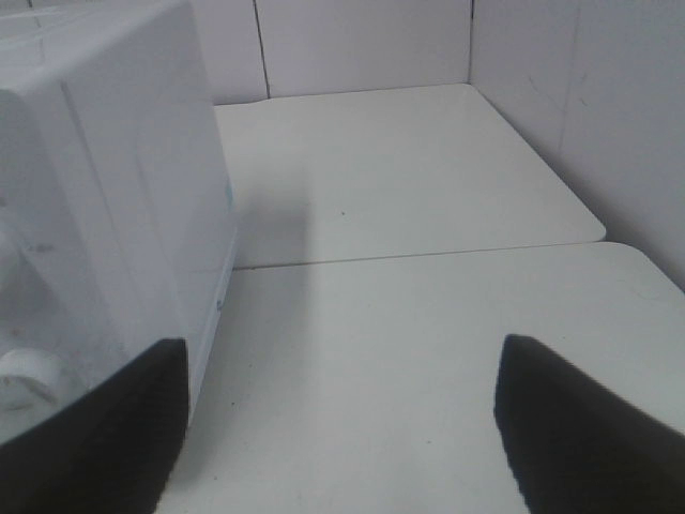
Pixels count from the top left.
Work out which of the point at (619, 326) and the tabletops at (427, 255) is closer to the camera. The point at (619, 326).
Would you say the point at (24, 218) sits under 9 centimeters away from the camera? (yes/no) No.
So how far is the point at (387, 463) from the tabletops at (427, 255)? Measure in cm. 25 centimeters.
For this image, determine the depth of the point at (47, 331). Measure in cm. 25 centimeters.
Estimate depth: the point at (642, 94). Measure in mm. 516 millimeters.
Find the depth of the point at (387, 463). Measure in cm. 33 centimeters.
